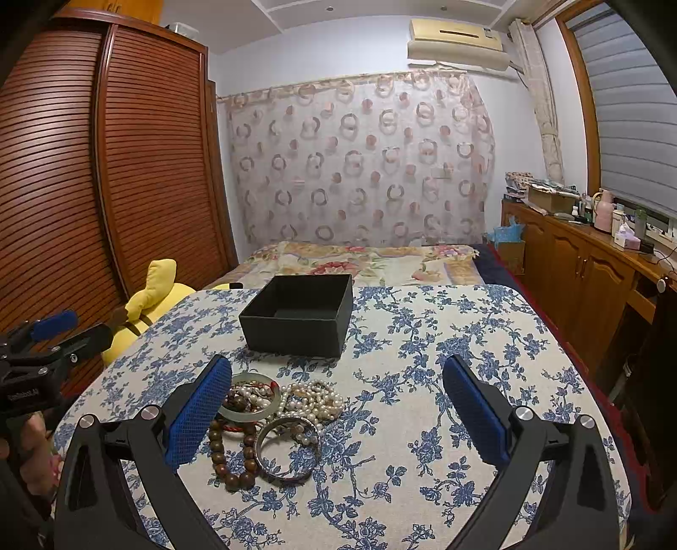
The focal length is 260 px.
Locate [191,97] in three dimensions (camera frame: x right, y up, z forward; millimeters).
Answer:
(-780, 1004, 955)

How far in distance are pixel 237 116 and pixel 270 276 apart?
1.750 meters

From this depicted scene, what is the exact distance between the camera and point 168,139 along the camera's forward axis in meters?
0.883

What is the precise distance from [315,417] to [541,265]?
1779mm

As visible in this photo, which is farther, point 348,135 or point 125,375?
point 348,135

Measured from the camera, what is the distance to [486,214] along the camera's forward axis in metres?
1.955

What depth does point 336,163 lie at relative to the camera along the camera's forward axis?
2014 mm

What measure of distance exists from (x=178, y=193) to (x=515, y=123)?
2.556 metres

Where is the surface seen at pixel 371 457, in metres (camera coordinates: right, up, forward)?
(0.030, -0.148, 0.188)

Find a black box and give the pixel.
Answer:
(298, 315)

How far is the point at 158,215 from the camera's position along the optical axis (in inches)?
35.94

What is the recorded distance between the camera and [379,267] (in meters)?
1.304

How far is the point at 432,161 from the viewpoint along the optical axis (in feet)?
6.120

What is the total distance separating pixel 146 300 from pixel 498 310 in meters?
0.845

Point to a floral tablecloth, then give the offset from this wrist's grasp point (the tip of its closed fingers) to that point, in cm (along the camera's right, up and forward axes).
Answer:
[423, 381], offset (9.3, -6.8, 13.1)

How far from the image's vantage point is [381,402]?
24.5 centimetres

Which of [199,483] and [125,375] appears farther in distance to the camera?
[125,375]

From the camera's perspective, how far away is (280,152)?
6.669 feet

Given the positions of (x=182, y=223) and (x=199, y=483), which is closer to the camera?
(x=199, y=483)
